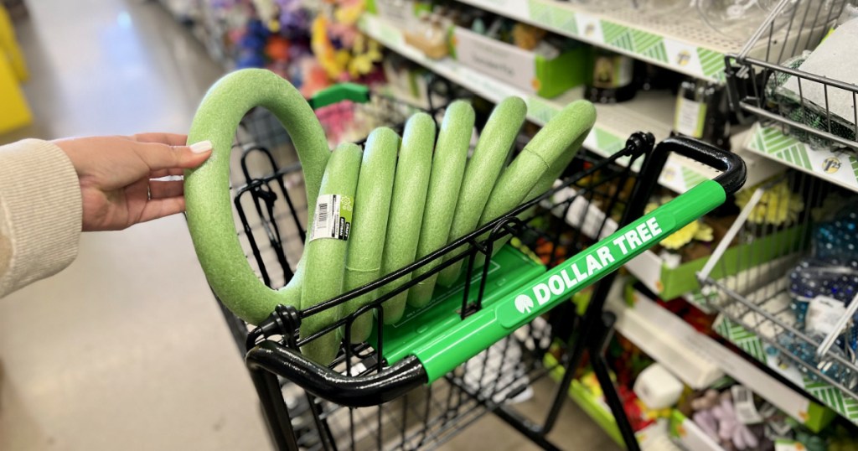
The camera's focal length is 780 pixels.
What is the depth value of the green cart handle at (520, 299)? Tell me briefly.
Close to 70.9 cm.
I need the length of the green cart handle at (520, 299). Tell me briefly.
Maybe 43.6 cm.
If you measured straight from the green cart handle at (520, 299) to the black rubber handle grip at (337, 381) with a ruler, what would you get? Tell me briefly.
Straight line: 18.1 cm.
